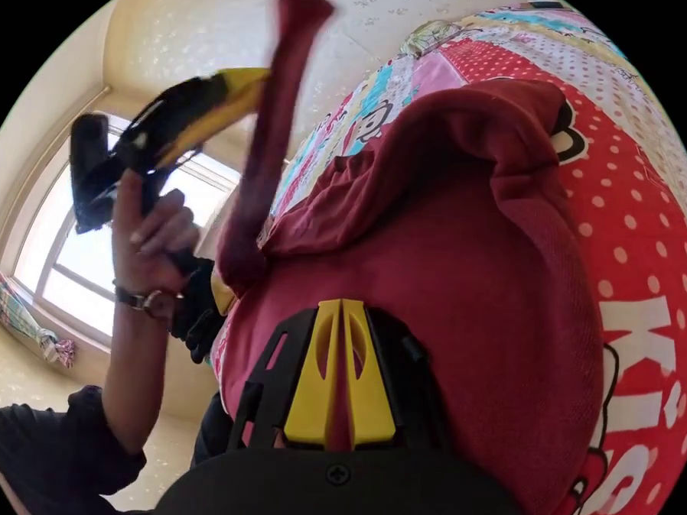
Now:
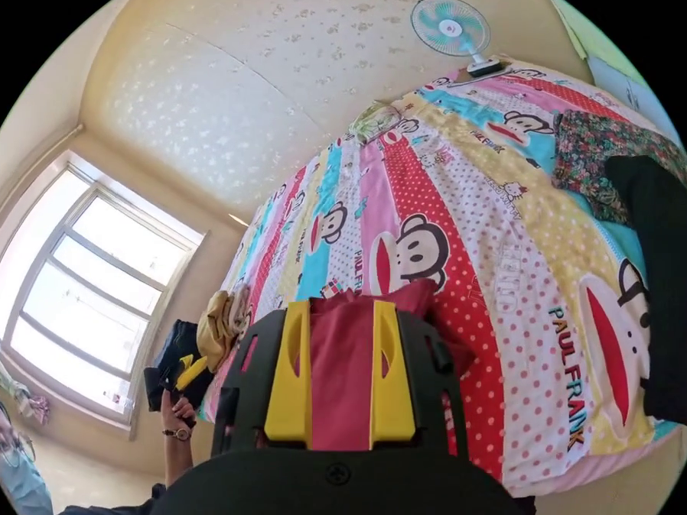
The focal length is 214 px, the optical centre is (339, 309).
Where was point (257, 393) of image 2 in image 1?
on the gripper
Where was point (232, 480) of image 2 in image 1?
on the gripper
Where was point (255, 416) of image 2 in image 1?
on the gripper
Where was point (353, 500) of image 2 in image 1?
on the gripper
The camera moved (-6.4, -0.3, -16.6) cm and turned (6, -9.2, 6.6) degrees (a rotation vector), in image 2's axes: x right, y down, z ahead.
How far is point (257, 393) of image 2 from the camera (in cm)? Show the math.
Match in image 1: it moves with the camera, so can't triangulate
Estimated depth ≈ 7.0 cm
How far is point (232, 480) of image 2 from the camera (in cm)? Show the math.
Match in image 1: it moves with the camera, so can't triangulate
Estimated depth ≈ 4.0 cm
